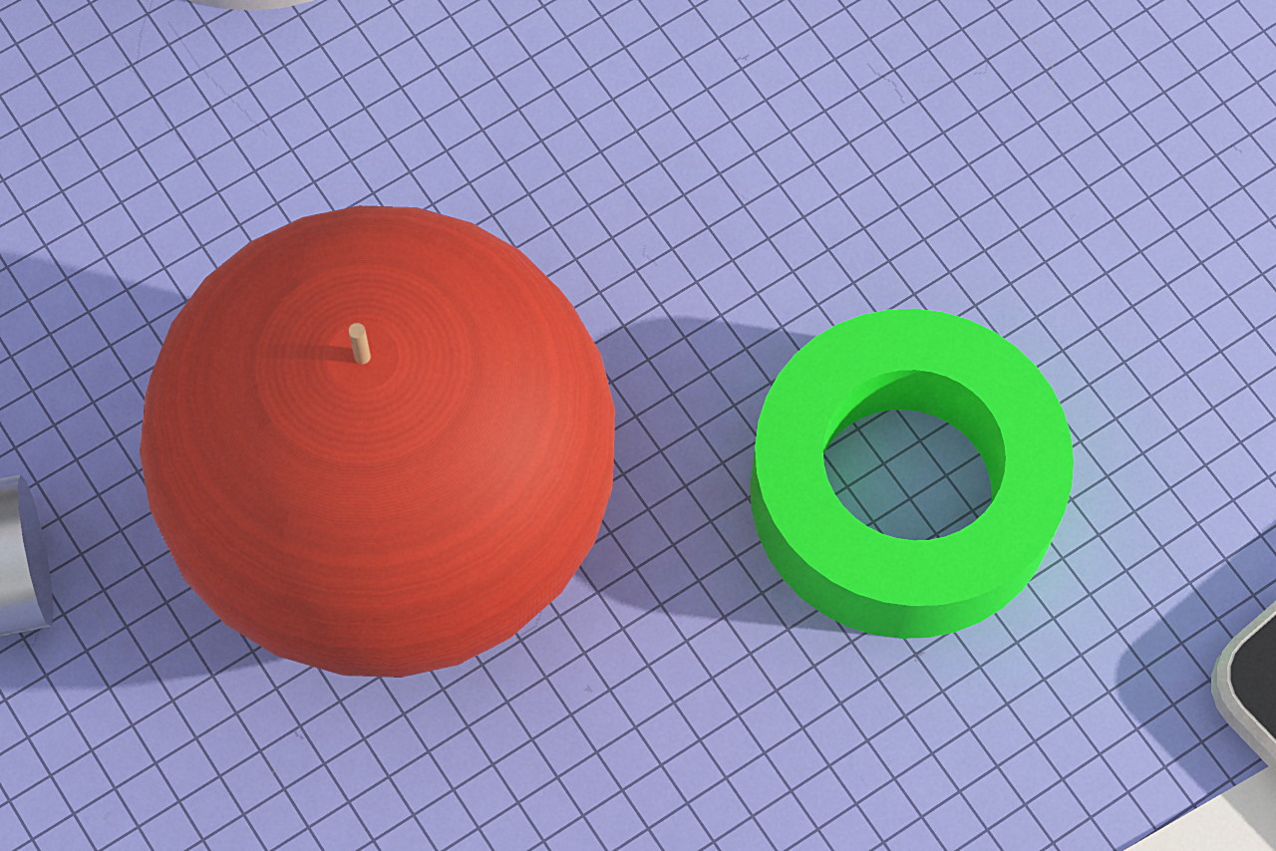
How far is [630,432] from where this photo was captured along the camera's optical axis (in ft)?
1.65

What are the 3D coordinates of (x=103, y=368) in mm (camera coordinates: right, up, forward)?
(-98, 11, 507)

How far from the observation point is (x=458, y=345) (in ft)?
1.42

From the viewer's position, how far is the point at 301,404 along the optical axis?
1.404 ft

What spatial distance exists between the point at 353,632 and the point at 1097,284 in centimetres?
16.3

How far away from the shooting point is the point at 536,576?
0.45m

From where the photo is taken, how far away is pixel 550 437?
0.44m

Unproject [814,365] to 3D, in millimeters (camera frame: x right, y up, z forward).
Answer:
(31, 11, 488)

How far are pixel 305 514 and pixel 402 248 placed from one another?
4.7cm

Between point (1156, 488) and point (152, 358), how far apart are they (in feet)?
0.61

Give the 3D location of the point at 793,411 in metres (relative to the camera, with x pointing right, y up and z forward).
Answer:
(0.027, 0.003, 0.485)

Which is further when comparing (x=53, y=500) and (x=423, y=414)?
(x=53, y=500)

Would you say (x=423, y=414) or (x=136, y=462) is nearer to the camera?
(x=423, y=414)

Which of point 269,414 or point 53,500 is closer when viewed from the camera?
point 269,414

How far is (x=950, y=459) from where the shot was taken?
0.50 meters

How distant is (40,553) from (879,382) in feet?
0.50

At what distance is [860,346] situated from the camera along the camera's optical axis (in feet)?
1.61

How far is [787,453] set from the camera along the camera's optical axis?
482mm

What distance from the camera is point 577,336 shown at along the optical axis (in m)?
0.45

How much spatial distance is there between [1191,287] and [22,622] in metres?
0.22

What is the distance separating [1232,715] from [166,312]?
0.676ft
